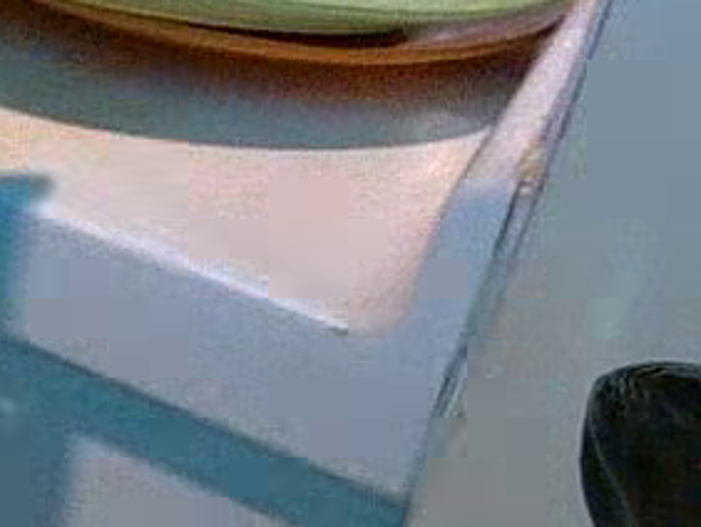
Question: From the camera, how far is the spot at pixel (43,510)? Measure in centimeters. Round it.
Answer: around 24 centimeters

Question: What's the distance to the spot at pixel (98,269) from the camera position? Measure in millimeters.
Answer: around 186 millimeters

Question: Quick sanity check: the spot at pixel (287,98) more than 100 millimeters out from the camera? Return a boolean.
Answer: true

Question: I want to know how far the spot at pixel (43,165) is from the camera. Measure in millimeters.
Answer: around 204 millimeters

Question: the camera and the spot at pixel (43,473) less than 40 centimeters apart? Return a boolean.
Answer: true

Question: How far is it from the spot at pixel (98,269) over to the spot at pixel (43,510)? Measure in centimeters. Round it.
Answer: around 9 centimeters

